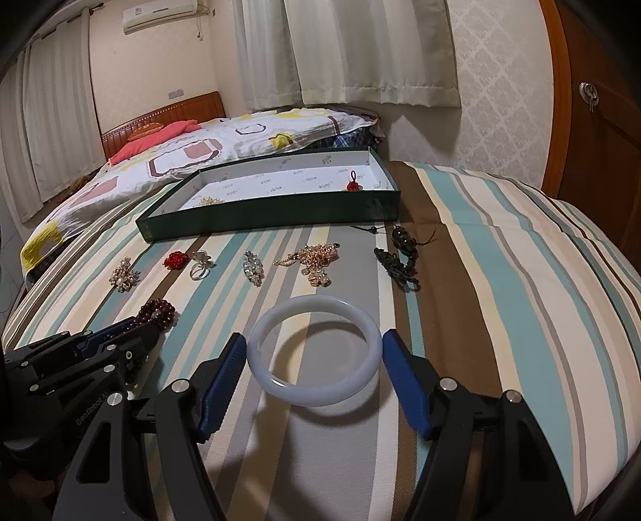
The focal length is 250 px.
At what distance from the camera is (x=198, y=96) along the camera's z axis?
6.393 ft

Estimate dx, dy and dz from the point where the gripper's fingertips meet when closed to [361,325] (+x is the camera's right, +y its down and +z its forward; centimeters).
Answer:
(2.5, -1.0, -0.2)

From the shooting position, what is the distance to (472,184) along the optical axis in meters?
0.311

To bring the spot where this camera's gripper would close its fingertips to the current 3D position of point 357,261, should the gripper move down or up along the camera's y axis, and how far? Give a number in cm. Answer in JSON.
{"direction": "up", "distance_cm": 4.8}

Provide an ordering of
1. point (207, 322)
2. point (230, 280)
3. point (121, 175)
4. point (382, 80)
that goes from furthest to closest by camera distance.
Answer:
1. point (382, 80)
2. point (121, 175)
3. point (230, 280)
4. point (207, 322)

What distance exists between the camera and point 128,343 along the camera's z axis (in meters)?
0.122

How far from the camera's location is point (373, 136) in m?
0.927

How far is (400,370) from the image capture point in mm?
92

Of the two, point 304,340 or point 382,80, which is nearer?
point 304,340

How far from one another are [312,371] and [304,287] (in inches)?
2.79

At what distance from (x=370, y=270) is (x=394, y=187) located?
111 millimetres

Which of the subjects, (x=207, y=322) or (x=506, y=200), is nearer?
(x=207, y=322)

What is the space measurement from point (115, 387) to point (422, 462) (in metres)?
0.148

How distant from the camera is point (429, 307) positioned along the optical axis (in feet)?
0.512

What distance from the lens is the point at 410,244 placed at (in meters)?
0.199

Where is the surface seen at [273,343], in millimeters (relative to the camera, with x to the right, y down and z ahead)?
(-25, 43, 151)

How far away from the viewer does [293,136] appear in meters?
0.765

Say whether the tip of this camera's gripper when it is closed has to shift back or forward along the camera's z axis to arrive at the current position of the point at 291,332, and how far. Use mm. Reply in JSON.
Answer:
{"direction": "forward", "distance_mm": 27}

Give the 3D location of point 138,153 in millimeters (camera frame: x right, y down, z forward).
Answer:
(-1481, -1032, 1502)

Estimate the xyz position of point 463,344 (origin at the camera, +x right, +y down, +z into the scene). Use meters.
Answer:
(0.096, 0.044, 0.130)

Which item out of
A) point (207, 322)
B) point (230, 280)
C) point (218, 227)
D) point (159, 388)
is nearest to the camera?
point (159, 388)

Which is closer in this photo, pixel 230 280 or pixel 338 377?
pixel 338 377

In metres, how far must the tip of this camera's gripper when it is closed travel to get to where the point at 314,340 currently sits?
0.021

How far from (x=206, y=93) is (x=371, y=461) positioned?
3131mm

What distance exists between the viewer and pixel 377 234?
0.759 ft

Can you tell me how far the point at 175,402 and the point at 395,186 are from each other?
0.858 feet

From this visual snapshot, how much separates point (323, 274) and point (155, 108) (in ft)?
9.526
